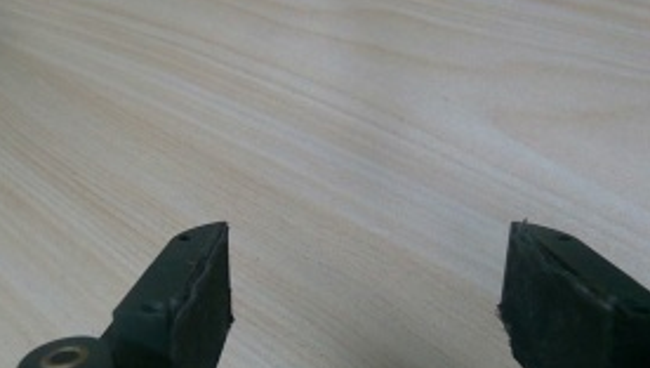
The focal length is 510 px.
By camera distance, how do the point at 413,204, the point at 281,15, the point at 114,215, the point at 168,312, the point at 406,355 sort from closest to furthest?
the point at 168,312 → the point at 406,355 → the point at 413,204 → the point at 114,215 → the point at 281,15

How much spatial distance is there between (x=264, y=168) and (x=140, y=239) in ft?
0.17

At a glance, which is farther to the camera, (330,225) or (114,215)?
(114,215)

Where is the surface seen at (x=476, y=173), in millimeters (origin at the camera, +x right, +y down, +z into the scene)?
(47, -3, 159)

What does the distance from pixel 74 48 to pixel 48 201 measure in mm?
80

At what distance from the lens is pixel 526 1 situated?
18.6 cm

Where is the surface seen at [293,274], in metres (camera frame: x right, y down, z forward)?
(-0.010, 0.028, 0.158)

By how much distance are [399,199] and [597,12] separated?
9.3cm

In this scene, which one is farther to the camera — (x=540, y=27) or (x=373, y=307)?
(x=540, y=27)

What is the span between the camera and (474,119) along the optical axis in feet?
0.55

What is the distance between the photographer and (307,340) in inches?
5.77

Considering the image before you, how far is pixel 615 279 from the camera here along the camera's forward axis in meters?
0.07

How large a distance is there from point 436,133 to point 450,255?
0.140 feet

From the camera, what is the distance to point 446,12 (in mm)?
192

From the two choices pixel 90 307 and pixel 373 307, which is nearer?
pixel 373 307

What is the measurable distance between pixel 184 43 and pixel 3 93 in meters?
0.09

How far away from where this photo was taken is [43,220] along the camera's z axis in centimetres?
19.4

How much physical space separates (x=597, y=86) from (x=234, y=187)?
122mm

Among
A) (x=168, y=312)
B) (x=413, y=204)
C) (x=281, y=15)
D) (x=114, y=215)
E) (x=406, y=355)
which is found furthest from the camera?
(x=281, y=15)

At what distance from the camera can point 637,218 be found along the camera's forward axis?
14.1 cm

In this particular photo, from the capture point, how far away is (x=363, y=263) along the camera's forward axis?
0.15 m

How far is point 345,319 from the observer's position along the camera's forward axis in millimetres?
147

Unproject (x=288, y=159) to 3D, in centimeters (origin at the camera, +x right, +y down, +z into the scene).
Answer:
(-1.3, -0.8, 17.9)
